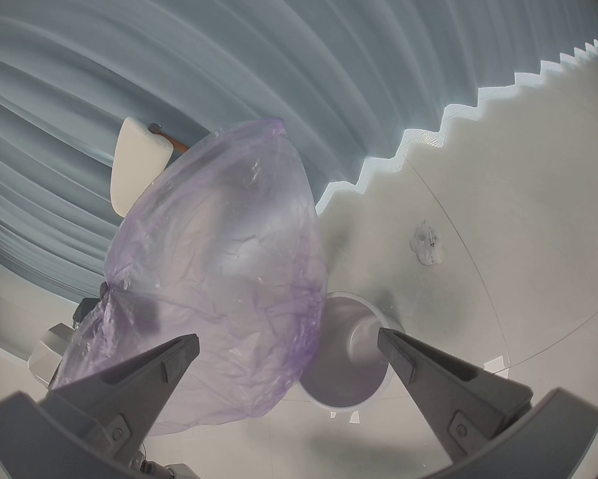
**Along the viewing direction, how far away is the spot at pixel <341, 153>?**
The depth of the spot at pixel <341, 153> is 65.3 cm.

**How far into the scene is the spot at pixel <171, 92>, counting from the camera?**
The spot at pixel <171, 92> appears at a camera distance of 41.0 cm.

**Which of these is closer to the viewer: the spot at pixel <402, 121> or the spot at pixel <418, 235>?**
Between the spot at pixel <402, 121> and the spot at pixel <418, 235>, the one closer to the camera is the spot at pixel <418, 235>.

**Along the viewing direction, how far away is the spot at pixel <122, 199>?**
From the lens, the spot at pixel <122, 199> is about 60.2 cm away.

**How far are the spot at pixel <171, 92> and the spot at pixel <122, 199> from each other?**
Measured in 3D, the distance from the spot at pixel <171, 92> to the spot at pixel <122, 199> is 47.6 cm.

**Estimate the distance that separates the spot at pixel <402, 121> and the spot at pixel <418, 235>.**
Measured point to point, the spot at pixel <402, 121> and the spot at pixel <418, 235> are 45.0 cm apart.

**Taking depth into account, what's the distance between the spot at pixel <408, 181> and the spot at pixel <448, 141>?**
The distance from the spot at pixel <408, 181> to the spot at pixel <448, 141> is 22.9 cm.

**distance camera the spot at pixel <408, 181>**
Relative to the camera, the spot at pixel <408, 181> sits at a depth of 63.0 cm.

